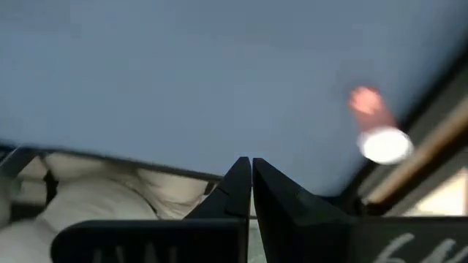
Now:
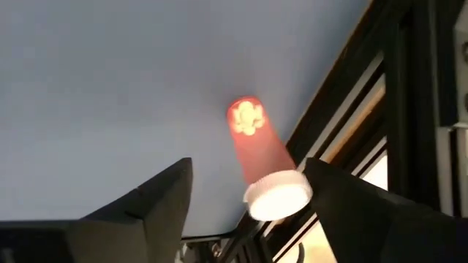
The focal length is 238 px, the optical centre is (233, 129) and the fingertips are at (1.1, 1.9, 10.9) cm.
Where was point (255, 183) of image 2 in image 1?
[367, 131]
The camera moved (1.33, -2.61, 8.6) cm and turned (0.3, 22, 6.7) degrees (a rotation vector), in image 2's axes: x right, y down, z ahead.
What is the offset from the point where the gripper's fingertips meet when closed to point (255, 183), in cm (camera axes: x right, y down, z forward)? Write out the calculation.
Match in image 1: (367, 131)
Lens distortion: small
With the camera's turn undone = (367, 131) rotated by (-0.3, -22, -6.7) degrees = (263, 123)
Parallax in y = 123 − 183 = -60 px
Pixels from centre = 123 − 129 = -6 px
Depth = (focal length × move down − pixels from centre × move ahead) ÷ parallax = (238 × (-2.61) − (-6) × 8.6) ÷ (-60) = (-621.18 − (-51.6)) ÷ (-60) = -569.58 ÷ (-60) = 9.5 cm
Right of the camera = (x − centre x) × depth ÷ focal length = (255 − 233) × 9.5 ÷ 238 = 0.9 cm
Down from the camera = (y − centre y) × depth ÷ focal length = (183 − 129) × 9.5 ÷ 238 = 2.2 cm
Offset = (right, down, depth) − fingertips = (0.9, 2.2, 9.5) − (1.1, 1.9, 10.9) = (-0.2, 0.3, -1.4) cm
Would the fingertips close on that exact spot? yes
